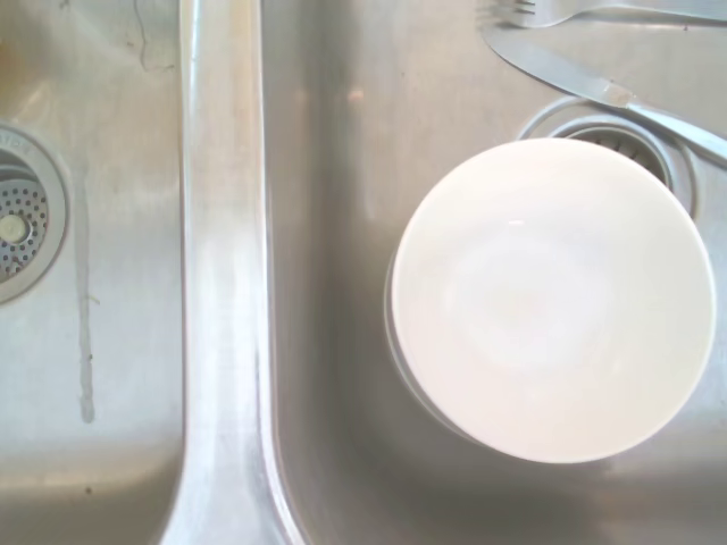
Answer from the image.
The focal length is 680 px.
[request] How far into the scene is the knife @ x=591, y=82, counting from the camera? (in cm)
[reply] 42.2 cm
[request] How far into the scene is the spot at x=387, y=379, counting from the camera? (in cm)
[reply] 41.0 cm
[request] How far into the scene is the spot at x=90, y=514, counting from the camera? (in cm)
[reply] 39.3 cm
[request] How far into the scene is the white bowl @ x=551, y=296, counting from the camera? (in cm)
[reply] 33.6 cm
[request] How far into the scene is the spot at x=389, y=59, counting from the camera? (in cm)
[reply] 42.2 cm
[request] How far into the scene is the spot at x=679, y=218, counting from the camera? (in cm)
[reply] 32.0 cm
